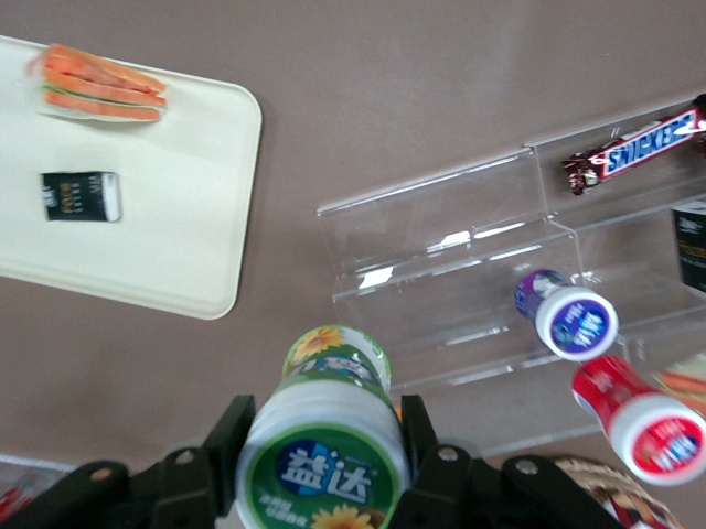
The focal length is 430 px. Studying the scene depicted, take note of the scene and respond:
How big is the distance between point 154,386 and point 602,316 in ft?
1.663

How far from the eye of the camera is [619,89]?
437 millimetres

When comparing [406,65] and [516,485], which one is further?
[406,65]

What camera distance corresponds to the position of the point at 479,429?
1.717ft

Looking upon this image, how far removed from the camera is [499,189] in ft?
1.524

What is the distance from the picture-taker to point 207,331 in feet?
1.698

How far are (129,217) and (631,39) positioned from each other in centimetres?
57.3

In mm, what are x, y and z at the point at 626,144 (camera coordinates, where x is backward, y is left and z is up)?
(-405, -258, 116)

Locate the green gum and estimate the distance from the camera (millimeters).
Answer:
(324, 452), 121 millimeters

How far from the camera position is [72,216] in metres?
0.464

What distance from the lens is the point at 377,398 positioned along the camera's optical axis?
0.461ft

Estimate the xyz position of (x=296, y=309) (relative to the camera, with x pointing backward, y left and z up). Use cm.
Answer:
(-50.6, 7.3, -5.2)

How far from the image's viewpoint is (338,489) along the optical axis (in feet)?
0.404

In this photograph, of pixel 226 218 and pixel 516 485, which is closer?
pixel 516 485

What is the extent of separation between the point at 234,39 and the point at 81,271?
0.326m

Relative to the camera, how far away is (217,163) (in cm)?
47.2

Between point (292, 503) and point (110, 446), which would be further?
point (110, 446)

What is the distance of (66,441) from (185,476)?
609mm
